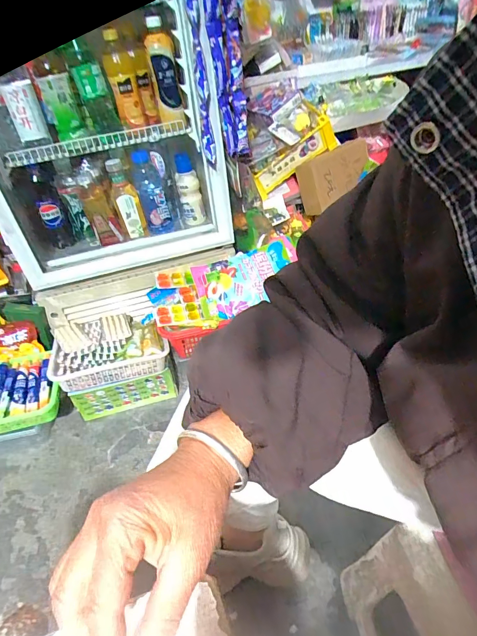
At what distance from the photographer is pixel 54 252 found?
936 millimetres

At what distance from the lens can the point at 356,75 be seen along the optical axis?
1.227 meters

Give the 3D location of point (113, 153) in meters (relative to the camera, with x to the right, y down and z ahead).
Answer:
(-0.292, -0.384, 0.876)

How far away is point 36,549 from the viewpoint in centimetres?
72.9

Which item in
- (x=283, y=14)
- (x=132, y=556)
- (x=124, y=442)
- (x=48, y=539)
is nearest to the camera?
(x=132, y=556)

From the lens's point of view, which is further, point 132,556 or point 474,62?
point 132,556

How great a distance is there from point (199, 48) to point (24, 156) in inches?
16.74

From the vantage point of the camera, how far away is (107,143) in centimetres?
83.6

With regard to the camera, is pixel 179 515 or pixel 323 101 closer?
pixel 179 515

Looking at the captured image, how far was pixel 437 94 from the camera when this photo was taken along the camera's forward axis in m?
0.131

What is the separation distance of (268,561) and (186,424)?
1.696 feet

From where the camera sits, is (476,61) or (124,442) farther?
(124,442)

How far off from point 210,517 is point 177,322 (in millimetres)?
662

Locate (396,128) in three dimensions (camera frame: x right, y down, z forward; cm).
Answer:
(6.2, -7.4, 14.7)

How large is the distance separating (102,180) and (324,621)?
99.8 cm

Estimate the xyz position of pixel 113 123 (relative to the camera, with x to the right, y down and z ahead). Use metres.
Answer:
(-0.276, -0.430, 0.829)

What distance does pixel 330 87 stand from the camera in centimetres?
118.4

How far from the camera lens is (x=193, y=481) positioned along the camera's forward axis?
0.230 meters

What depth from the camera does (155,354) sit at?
2.911 ft

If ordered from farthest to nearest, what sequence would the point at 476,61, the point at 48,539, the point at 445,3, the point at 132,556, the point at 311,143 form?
the point at 445,3 > the point at 311,143 > the point at 48,539 > the point at 132,556 > the point at 476,61

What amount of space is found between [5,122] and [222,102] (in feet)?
1.461

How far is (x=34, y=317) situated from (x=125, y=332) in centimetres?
21.5

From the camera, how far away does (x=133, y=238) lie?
0.976 metres
